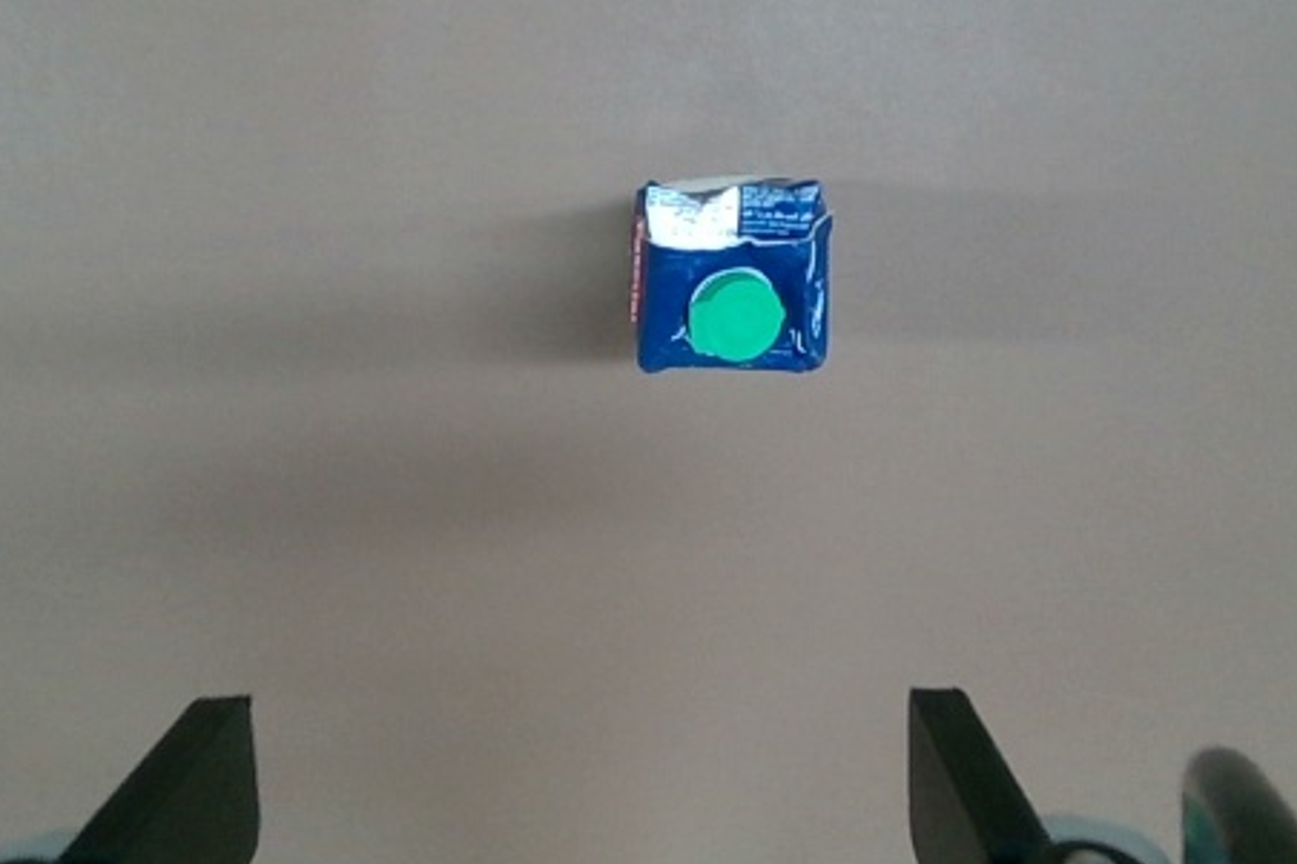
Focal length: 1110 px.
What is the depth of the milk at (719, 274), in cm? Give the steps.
True size ~ 7.0 cm
Edge pixels: (635, 274), (827, 274)
Size in the image = 827 - 635 = 192 px
Distance = focal length * true size / size in the image = 1110 * 7.0 / 192 = 40.5 cm
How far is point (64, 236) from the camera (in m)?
0.590
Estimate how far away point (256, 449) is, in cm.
60.8
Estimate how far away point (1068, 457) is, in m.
0.610
